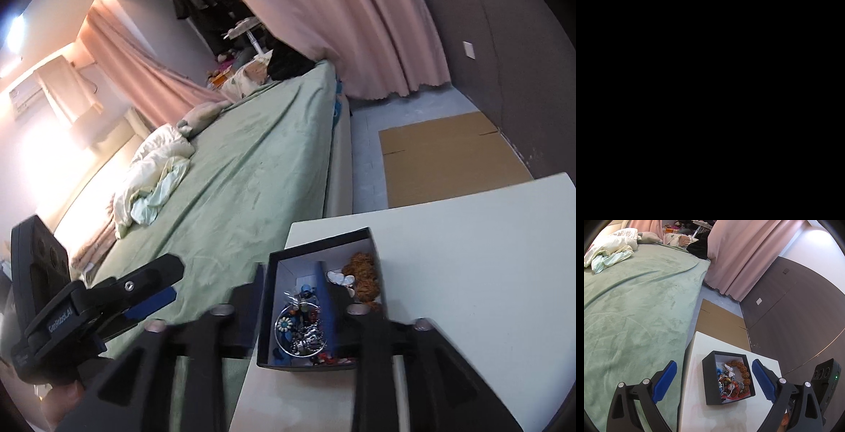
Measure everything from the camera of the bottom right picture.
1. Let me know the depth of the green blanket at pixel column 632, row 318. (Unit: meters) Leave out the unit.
0.209
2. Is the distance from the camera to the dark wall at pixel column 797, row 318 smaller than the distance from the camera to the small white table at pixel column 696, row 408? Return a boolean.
false
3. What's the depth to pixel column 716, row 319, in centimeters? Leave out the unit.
116.1
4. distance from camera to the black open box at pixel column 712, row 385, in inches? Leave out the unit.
7.0
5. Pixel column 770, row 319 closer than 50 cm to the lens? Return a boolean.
false
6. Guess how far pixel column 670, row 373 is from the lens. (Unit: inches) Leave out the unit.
3.5
